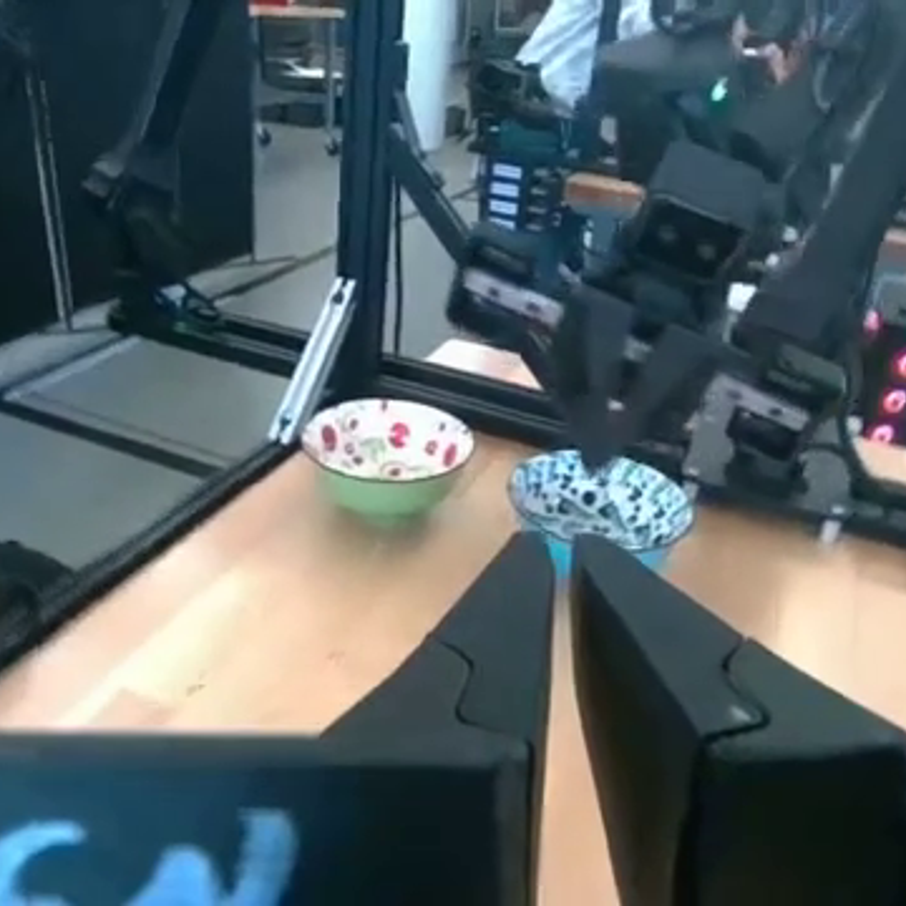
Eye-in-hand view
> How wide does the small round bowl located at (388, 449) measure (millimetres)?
123
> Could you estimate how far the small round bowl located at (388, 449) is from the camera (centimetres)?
69.8
